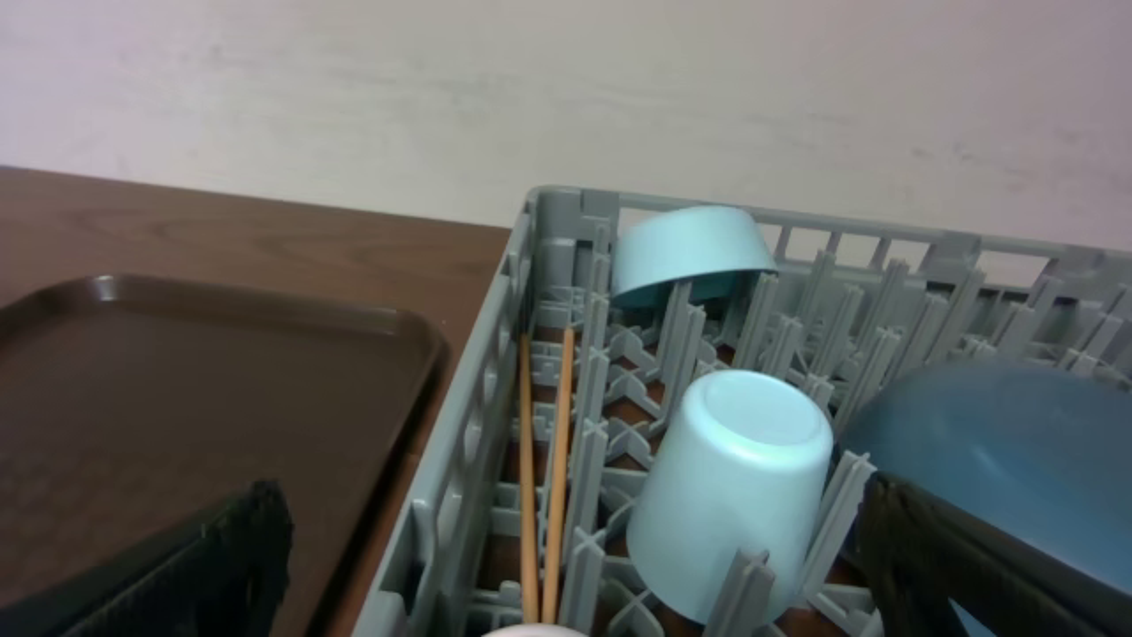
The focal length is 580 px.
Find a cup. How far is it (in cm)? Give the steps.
Position in the image: (734, 469)
Edge pixels: (650, 473), (814, 524)
Size in pixels = sqrt((814 - 650)**2 + (524 - 473)**2) = 172 px
Actual size ~ 6.3 cm
Depth = focal length * actual size / size in pixels = 580 * 6.3 / 172 = 21.2 cm
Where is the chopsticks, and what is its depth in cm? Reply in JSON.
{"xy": [558, 478], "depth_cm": 29.8}
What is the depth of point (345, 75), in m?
0.566
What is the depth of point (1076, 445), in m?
0.229
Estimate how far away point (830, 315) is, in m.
0.467
